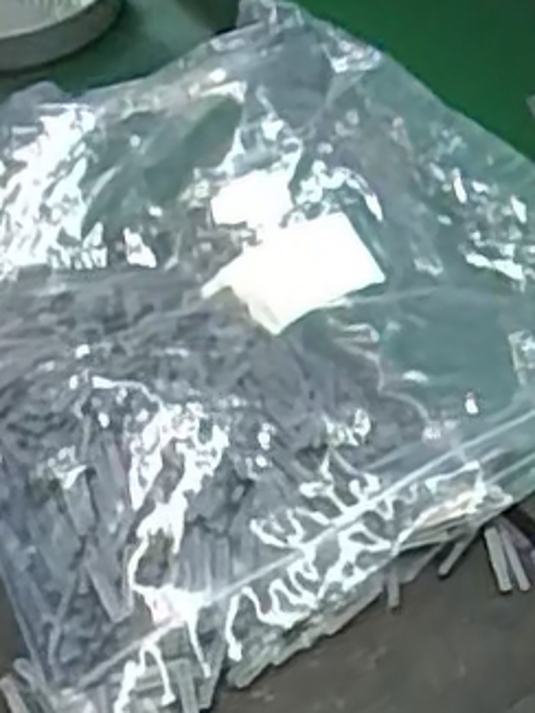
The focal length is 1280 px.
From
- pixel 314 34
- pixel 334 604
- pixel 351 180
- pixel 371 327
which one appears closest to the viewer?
pixel 334 604

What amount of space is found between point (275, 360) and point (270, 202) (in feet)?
0.262

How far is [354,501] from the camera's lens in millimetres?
344

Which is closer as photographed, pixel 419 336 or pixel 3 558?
pixel 3 558

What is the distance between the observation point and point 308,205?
45.1cm

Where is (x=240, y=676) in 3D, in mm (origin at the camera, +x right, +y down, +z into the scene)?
(-7, 80, 323)

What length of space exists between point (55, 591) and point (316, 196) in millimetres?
177

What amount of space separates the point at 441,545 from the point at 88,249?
0.582ft

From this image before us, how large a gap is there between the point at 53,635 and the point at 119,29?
1.262 ft

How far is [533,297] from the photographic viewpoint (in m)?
0.402

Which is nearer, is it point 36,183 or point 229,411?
point 229,411

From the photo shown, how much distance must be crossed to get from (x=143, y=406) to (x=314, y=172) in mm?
128

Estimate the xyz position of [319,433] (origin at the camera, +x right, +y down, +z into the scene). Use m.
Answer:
(0.015, 0.022, 0.365)

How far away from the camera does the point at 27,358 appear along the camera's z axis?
401 millimetres

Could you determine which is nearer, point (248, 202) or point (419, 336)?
point (419, 336)

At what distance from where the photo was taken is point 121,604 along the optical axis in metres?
0.333

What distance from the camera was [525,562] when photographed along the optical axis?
1.112 ft

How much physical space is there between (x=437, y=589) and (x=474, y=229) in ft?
0.462

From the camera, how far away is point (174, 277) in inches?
17.44

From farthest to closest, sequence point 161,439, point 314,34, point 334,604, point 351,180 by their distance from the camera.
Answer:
point 314,34 > point 351,180 > point 161,439 > point 334,604

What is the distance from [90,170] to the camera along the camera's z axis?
464mm

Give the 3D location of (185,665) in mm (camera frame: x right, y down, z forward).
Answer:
(-20, 77, 324)

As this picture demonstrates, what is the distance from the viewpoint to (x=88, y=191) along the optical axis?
46.0 cm
